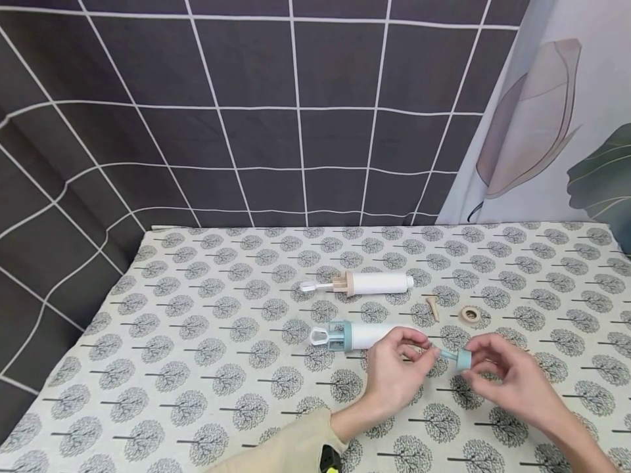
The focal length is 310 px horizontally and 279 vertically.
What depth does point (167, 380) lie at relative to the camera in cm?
48.6

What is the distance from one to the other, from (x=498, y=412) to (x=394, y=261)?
0.316 m

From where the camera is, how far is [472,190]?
0.625 metres

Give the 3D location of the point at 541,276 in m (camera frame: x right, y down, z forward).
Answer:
(0.436, 0.087, 0.562)

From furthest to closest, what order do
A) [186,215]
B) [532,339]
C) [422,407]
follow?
1. [186,215]
2. [532,339]
3. [422,407]

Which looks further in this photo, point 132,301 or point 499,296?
point 132,301

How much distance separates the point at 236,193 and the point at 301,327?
1.070ft

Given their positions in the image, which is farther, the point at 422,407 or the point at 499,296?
the point at 499,296

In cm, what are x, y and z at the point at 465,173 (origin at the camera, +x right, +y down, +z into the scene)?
(29.5, -13.8, 58.7)

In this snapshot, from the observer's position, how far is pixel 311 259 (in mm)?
643

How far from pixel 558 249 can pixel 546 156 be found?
0.224 metres

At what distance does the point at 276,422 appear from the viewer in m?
0.436

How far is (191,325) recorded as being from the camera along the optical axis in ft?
1.812

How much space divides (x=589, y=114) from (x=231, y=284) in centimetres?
70.3

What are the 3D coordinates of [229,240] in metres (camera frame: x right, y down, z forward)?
(-0.187, 0.010, 0.695)

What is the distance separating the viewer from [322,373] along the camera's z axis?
47.7cm

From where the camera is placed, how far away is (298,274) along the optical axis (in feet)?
2.022

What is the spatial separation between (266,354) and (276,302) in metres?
0.103

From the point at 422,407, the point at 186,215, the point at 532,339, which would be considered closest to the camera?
the point at 422,407

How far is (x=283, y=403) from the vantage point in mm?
451

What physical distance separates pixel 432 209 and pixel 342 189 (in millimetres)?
209

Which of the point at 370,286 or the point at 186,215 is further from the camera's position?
the point at 186,215

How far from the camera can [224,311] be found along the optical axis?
56.7 centimetres
